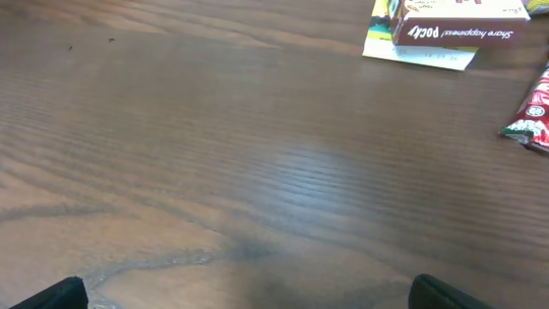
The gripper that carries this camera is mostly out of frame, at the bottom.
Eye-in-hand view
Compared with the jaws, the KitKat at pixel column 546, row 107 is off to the right.
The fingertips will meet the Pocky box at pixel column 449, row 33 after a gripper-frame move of 5.9 inches right, 2.8 inches up and 7.5 inches forward.
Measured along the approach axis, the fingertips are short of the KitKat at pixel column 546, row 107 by 5.6 inches.
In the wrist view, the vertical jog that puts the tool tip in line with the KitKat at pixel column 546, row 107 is 1.1 inches up.
